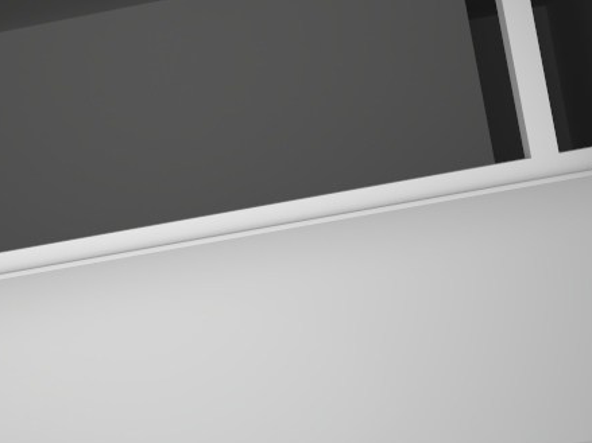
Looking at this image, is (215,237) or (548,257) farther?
(548,257)

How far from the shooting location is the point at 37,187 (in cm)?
930

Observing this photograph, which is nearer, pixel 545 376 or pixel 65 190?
pixel 545 376

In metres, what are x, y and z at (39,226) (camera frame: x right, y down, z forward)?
(-2.03, 0.05, 9.32)

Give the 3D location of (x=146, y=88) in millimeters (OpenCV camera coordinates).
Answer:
(-1176, -1048, 9242)

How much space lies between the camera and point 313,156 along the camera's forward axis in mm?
9243

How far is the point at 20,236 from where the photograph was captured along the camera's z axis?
932 centimetres

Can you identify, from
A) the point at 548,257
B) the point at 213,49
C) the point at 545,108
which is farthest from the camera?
the point at 213,49

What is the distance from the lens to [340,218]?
3.58 metres

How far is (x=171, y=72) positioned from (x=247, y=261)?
18.2 ft

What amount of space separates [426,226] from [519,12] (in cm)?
76

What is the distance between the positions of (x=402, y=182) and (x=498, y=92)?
32.4 feet

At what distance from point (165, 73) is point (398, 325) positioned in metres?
5.70

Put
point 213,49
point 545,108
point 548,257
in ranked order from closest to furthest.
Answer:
point 545,108 < point 548,257 < point 213,49

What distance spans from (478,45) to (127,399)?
389 inches

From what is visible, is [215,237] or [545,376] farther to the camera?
[545,376]

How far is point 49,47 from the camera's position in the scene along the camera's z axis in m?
9.24

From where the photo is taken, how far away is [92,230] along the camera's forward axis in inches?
366

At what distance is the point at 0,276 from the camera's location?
361 centimetres

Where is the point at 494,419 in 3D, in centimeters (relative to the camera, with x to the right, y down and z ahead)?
(63, 63, 391)

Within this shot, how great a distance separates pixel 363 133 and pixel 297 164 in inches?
22.2

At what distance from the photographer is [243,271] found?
3.91 m

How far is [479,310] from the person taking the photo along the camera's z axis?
154 inches
